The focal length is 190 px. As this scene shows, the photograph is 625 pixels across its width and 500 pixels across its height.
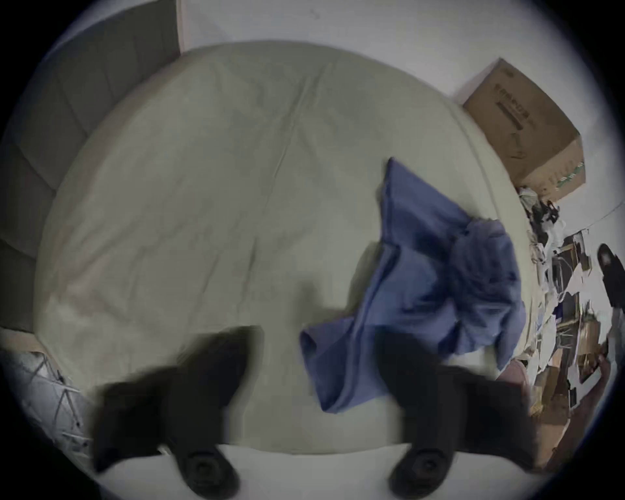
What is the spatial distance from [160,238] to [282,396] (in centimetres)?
19.4

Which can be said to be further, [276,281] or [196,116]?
[196,116]

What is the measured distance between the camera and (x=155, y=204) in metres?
0.154

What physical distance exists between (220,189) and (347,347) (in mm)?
196

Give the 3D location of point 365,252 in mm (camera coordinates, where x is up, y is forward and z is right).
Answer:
(-1, 183, 53)

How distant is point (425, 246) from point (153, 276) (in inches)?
11.89

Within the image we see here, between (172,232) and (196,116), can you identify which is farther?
(196,116)

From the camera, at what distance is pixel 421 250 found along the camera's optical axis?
0.654 ft

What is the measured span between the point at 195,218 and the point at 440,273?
0.276 m

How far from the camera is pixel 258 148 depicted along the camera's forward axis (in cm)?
19.7

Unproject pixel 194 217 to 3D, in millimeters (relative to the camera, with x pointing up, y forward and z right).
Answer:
(33, 160, -119)

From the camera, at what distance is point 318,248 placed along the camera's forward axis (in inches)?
6.90

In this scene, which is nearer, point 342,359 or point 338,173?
point 342,359

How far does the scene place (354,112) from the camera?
0.859 ft

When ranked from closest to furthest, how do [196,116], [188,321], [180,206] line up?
[188,321] < [180,206] < [196,116]

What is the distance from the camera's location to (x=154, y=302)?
129mm

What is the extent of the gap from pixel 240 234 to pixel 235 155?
10.4 cm

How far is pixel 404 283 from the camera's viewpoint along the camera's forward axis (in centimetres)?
17.3

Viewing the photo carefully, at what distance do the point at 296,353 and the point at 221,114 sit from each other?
0.326 meters

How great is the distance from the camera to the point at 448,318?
15.8 centimetres

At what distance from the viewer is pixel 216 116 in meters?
0.204

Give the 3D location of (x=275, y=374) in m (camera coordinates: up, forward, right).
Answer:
(-0.109, 0.138, -0.033)

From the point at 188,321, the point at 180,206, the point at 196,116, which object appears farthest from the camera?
the point at 196,116
